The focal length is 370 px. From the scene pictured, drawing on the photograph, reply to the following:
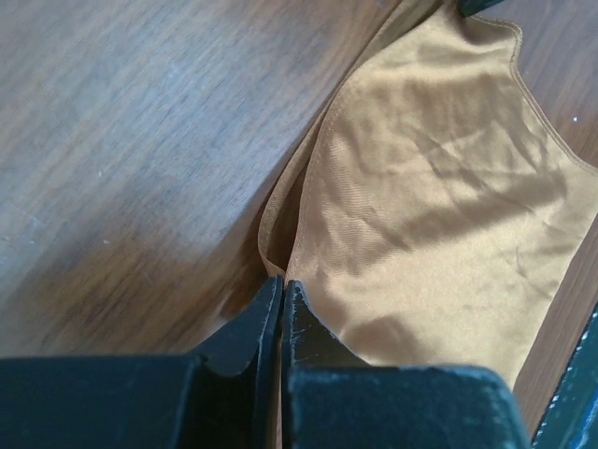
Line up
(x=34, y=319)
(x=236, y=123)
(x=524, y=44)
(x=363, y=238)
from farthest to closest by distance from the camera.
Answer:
(x=524, y=44) > (x=363, y=238) > (x=236, y=123) > (x=34, y=319)

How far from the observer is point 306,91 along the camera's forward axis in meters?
0.19

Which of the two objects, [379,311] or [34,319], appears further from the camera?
[379,311]

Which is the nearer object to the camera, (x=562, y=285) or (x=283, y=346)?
(x=283, y=346)

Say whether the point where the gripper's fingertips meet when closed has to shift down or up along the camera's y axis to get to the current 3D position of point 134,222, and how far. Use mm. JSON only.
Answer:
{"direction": "up", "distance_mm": 27}

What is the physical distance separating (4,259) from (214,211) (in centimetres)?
8.1

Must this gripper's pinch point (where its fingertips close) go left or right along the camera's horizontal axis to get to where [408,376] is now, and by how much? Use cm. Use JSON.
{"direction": "right", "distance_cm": 1.8}

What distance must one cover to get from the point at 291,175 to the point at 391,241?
78 mm

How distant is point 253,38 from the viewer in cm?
17.3

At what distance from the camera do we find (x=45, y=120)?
0.450 feet

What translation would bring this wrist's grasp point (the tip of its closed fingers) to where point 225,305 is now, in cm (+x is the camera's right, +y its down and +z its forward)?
(-3.0, 1.3, 2.9)

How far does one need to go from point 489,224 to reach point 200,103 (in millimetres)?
216

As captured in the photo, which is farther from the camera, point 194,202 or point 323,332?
point 194,202

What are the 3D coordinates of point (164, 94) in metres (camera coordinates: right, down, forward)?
(-0.061, -0.058, 0.156)

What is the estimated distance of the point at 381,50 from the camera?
0.21 m

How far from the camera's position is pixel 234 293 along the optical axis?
0.18 metres

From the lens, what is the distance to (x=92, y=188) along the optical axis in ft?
0.48

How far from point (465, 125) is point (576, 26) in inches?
6.36

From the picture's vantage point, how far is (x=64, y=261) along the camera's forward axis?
144 mm

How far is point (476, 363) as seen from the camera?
271mm

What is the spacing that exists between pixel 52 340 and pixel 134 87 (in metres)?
0.11

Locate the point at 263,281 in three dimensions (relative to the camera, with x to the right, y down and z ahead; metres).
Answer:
(-0.021, 0.027, 0.185)

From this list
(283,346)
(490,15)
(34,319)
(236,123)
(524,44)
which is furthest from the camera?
(524,44)

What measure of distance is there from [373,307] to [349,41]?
5.99 inches

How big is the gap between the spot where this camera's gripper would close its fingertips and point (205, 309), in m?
0.05

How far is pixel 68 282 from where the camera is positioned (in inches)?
5.72

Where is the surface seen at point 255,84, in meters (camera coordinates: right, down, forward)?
(-0.024, -0.069, 0.175)
